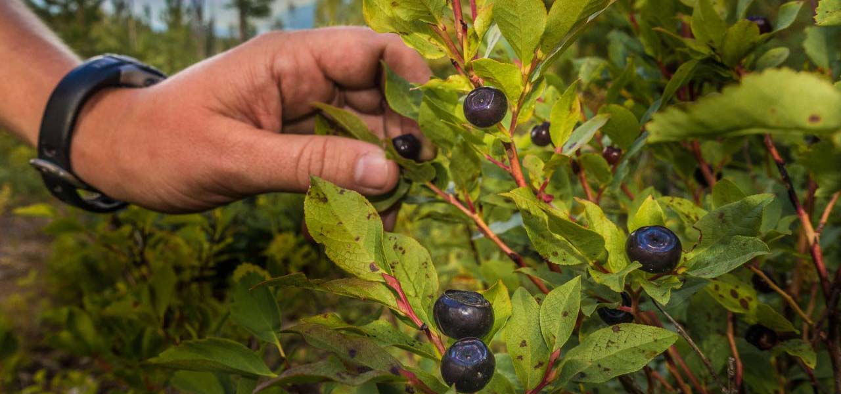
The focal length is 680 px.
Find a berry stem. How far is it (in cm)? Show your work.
Location: (488, 234)
Opposite edges: (427, 182), (548, 290)
Apparent size = sqrt((548 - 427)**2 + (290 - 182)**2) = 162 px
Physical size ~ 4.5 cm
Depth = focal length * physical size / apparent size = 680 * 4.5 / 162 = 18.9 cm
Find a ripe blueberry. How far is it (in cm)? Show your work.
Location: (654, 249)
Opposite edges: (627, 240), (679, 258)
Apparent size = sqrt((679 - 627)**2 + (258 - 240)**2) = 55 px
Physical size ~ 1.2 cm
Depth = focal length * physical size / apparent size = 680 * 1.2 / 55 = 14.8 cm
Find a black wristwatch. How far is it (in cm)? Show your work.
Location: (66, 124)
Opposite edges: (56, 197), (108, 54)
Apparent size = sqrt((108 - 56)**2 + (197 - 54)**2) = 152 px
Physical size ~ 7.0 cm
Depth = focal length * physical size / apparent size = 680 * 7.0 / 152 = 31.3 cm
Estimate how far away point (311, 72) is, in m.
0.30
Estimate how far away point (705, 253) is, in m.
0.15
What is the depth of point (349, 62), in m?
0.29
